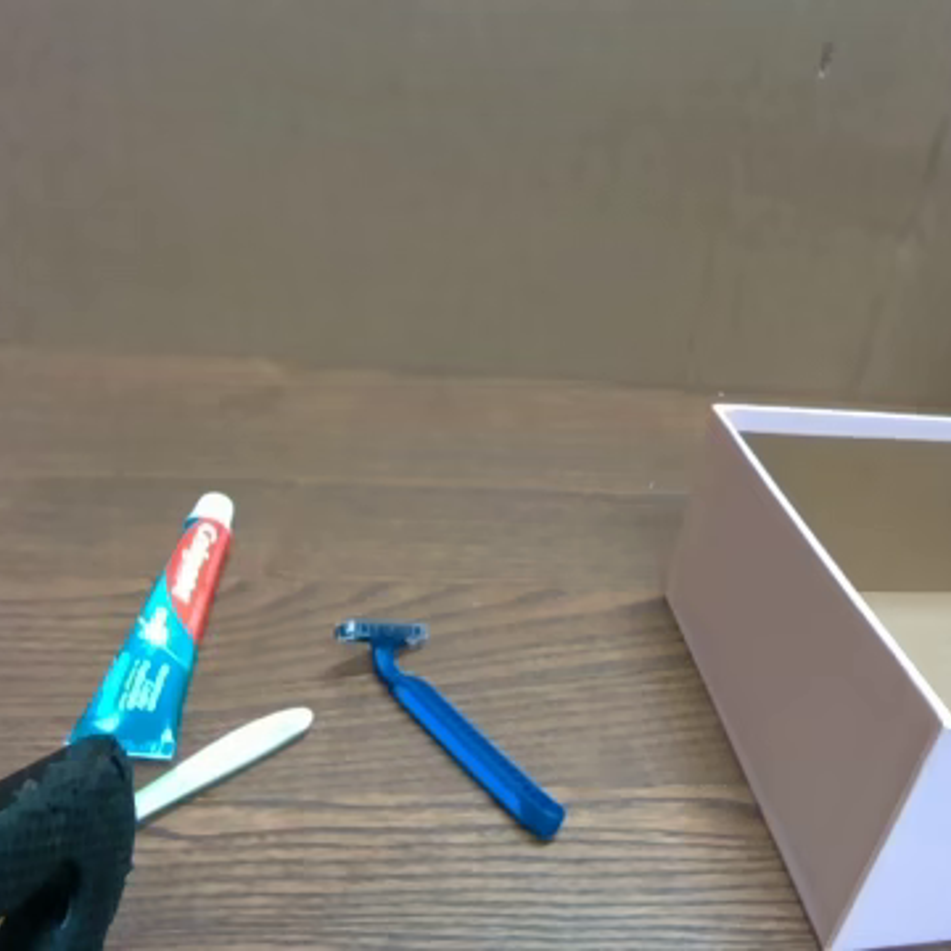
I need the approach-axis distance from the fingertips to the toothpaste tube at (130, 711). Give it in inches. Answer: 6.2
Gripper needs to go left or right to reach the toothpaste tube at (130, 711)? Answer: left
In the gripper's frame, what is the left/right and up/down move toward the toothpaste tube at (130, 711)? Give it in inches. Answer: left: 5.8 / down: 5.1
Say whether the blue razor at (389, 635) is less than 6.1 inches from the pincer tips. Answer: nope
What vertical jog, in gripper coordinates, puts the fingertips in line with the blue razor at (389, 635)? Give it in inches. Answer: down: 5.5
